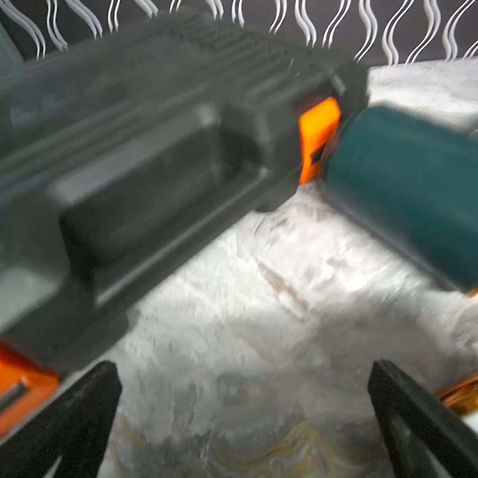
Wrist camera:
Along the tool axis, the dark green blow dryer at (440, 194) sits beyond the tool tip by 0.064 m.
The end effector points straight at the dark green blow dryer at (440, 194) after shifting 0.098 m right and 0.040 m up.
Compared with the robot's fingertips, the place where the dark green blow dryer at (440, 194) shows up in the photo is higher.
